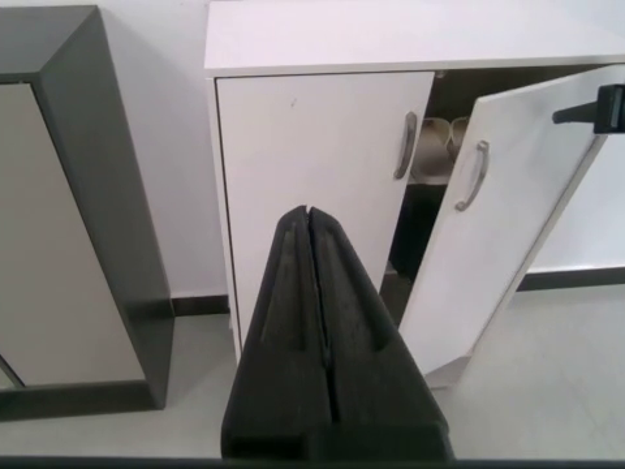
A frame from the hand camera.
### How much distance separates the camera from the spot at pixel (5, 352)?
approximately 0.739 meters

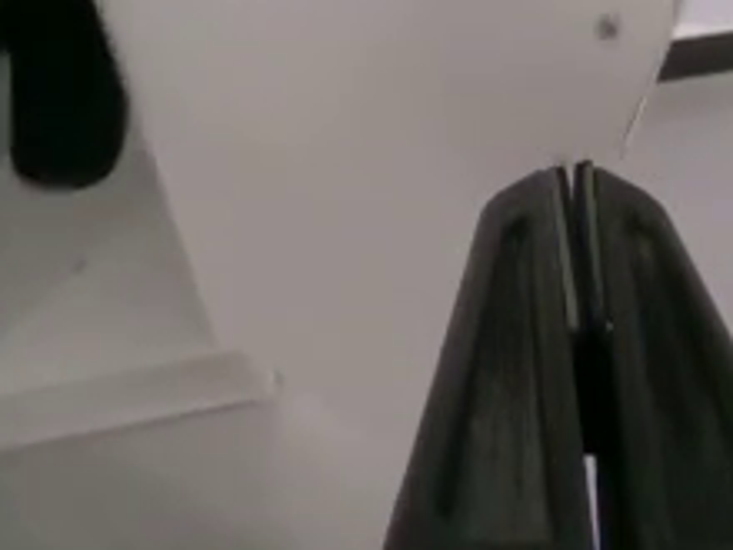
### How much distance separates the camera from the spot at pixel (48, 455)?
approximately 1.083 meters

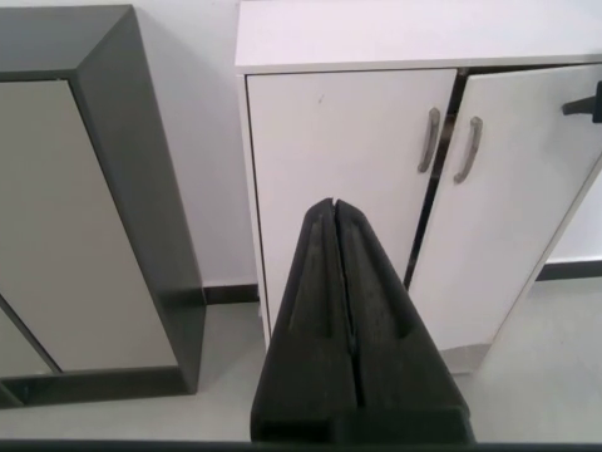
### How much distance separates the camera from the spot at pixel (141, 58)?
approximately 0.689 meters

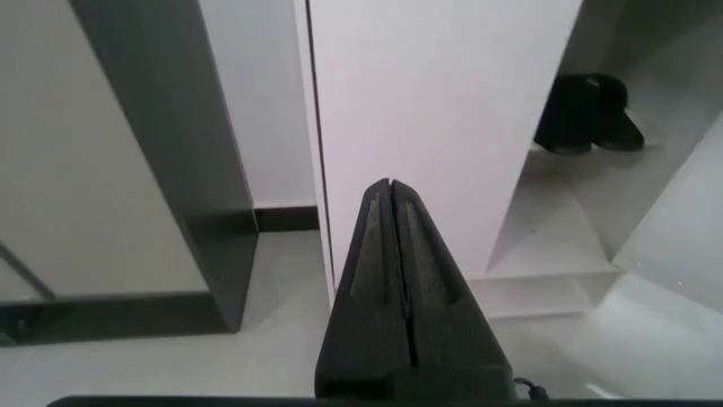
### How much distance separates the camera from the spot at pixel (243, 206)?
approximately 0.767 meters

